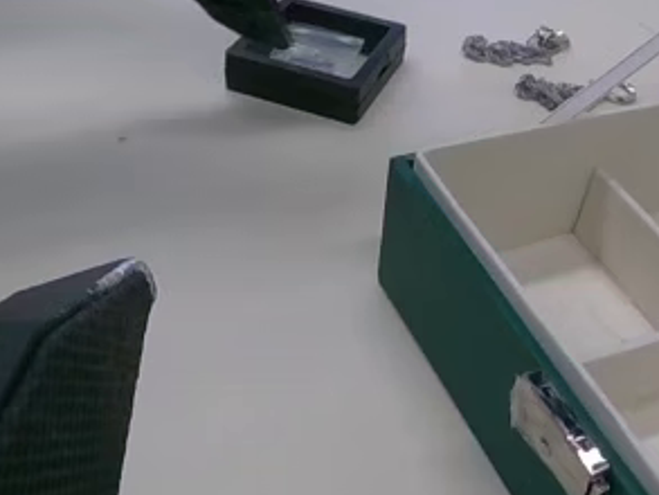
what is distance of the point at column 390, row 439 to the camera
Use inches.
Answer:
11.0in.
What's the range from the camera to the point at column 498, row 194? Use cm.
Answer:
30.8cm.
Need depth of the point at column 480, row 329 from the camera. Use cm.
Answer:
26.5cm.
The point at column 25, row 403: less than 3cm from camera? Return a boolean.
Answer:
False
